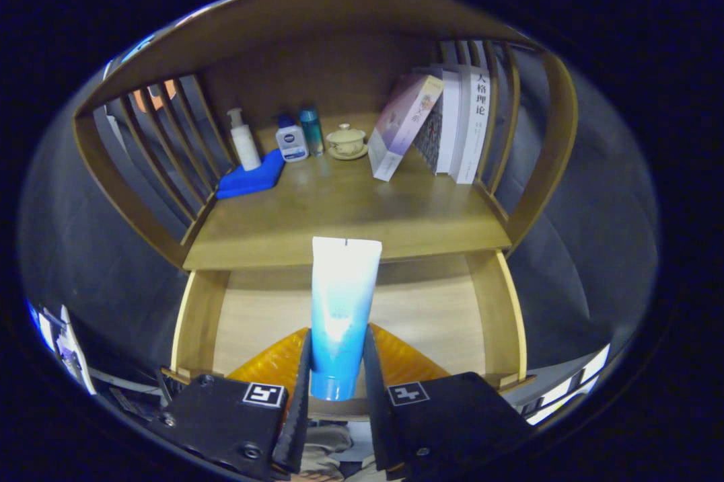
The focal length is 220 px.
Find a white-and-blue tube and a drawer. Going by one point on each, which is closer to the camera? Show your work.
White-and-blue tube: pixel (341, 314), depth ≈ 11.5 cm
Drawer: pixel (430, 314), depth ≈ 32.5 cm
Compare the depths: 11.5 < 32.5
Closer: white-and-blue tube
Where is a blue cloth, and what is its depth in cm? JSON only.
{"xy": [251, 178], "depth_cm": 40.6}
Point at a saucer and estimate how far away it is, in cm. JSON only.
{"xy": [346, 158], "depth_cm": 42.7}
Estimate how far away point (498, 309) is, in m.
0.25
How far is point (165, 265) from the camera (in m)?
0.91
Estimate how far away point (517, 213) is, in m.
0.22
